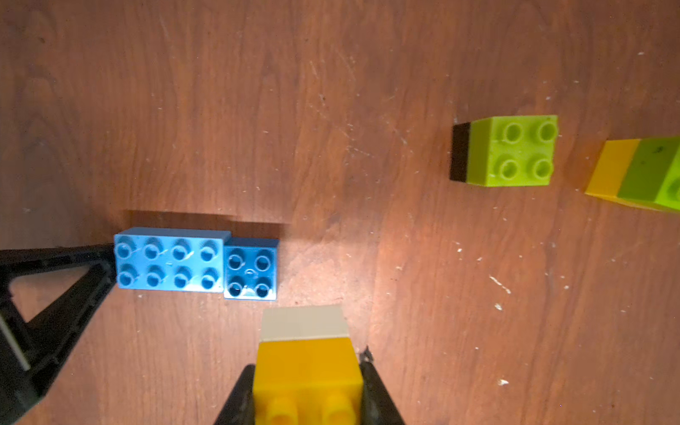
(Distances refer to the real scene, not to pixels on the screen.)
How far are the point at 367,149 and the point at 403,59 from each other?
0.170ft

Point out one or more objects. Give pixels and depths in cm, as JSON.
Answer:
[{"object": "long light-blue brick", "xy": [171, 261], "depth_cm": 15.5}, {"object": "dark-blue brick", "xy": [250, 269], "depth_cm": 16.2}]

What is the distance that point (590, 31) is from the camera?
183 millimetres

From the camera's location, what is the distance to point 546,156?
0.150 metres

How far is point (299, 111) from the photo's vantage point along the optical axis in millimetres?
171

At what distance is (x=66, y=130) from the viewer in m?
0.157

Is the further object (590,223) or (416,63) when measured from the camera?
(590,223)

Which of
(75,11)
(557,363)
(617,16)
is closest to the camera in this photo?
(75,11)

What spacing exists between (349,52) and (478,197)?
0.381ft

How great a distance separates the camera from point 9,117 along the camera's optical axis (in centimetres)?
15.2

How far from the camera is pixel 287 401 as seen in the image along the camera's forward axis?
7.0 cm

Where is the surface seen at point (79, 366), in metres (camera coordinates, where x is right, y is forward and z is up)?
(-0.181, 0.179, -0.099)

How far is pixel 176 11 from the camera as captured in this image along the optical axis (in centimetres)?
15.6

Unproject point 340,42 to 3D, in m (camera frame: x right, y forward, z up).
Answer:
(-0.001, 0.169, 0.092)

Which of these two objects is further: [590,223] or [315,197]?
[590,223]

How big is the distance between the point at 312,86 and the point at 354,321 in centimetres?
14.4

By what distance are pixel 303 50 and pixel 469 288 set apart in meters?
0.178

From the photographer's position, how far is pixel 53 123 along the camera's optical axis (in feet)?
0.511
